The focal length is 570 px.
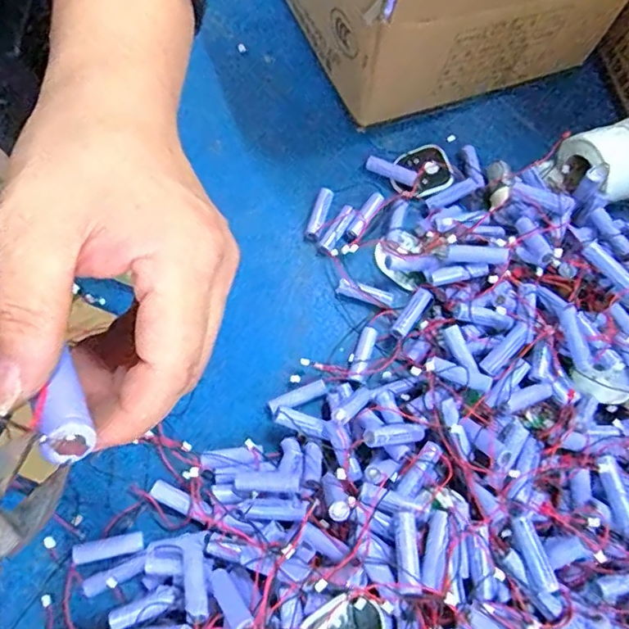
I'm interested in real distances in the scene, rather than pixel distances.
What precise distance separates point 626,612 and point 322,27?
1.758 ft

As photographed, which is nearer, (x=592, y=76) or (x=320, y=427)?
(x=320, y=427)

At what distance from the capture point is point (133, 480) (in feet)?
1.466

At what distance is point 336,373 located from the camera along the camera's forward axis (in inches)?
19.12

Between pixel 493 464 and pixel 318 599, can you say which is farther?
pixel 493 464

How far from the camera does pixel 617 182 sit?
0.546 m

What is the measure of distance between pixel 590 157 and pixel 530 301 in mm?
162

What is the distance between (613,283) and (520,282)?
2.95 inches

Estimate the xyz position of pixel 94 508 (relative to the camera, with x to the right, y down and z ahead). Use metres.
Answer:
(-0.169, 0.148, 0.434)

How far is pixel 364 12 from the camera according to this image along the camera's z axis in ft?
1.479

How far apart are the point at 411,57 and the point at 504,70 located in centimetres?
13.3

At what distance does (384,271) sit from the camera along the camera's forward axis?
52.9 centimetres

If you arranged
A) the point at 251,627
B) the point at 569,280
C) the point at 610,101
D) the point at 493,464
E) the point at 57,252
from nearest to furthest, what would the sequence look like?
the point at 57,252 < the point at 251,627 < the point at 493,464 < the point at 569,280 < the point at 610,101

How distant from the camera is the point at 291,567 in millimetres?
355

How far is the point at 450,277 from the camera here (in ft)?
1.617

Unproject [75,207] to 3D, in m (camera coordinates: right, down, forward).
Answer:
(-0.066, -0.029, 0.156)

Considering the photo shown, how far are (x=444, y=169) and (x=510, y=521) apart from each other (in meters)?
0.325

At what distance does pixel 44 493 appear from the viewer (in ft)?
0.446

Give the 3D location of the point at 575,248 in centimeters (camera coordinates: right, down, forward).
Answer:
(22.6, -5.7, 49.1)

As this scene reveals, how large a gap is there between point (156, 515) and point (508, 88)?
52.9 centimetres

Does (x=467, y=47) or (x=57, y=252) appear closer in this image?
(x=57, y=252)

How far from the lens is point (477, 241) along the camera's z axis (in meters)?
0.488

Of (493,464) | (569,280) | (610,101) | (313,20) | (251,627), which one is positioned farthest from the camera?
(610,101)
